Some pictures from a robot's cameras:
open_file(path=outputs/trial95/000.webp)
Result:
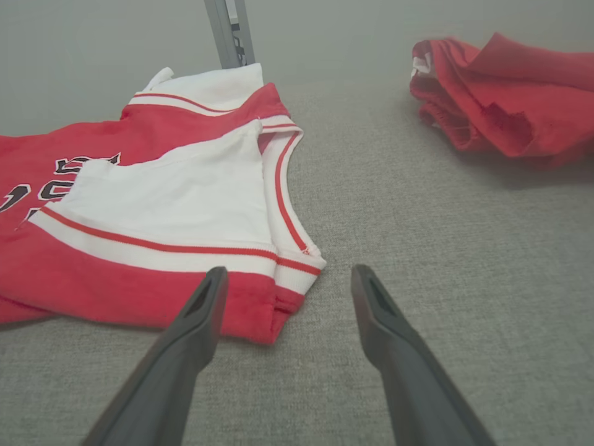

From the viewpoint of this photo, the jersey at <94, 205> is 175 millimetres away.
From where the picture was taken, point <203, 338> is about 77 millimetres away.
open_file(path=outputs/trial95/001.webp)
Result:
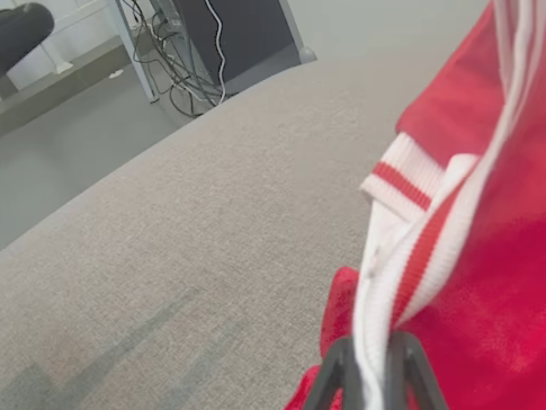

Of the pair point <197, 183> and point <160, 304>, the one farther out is point <197, 183>.
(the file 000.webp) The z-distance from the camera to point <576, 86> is 179 millimetres.
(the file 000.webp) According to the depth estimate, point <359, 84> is 337 millimetres from the camera.
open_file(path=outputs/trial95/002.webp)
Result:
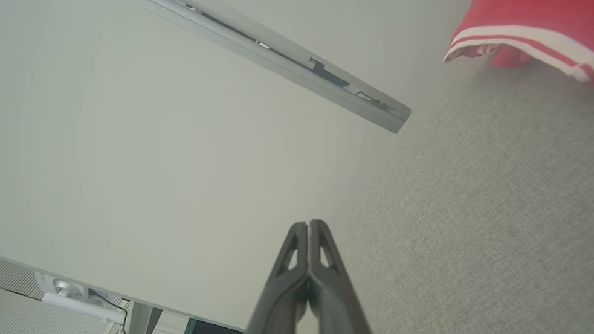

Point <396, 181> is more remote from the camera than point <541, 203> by 178 millimetres.
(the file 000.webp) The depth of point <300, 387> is 114 millimetres.
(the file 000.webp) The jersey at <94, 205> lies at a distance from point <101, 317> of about 72 millimetres.
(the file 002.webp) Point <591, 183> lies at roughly 151 millimetres from the camera.
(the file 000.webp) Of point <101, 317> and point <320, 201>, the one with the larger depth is point <320, 201>.
